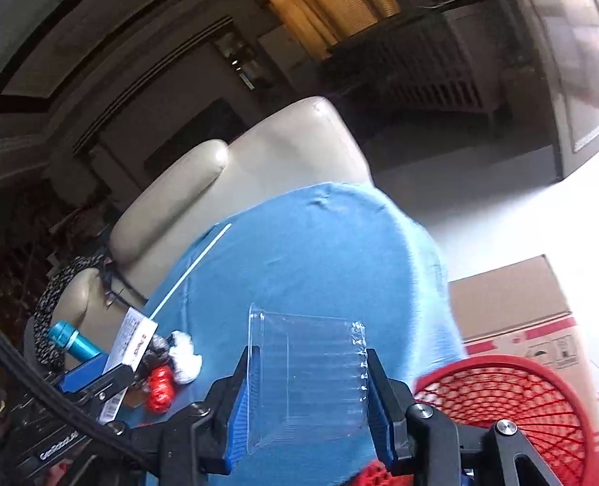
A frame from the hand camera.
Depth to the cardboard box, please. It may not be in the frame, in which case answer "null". About 13.6 inches
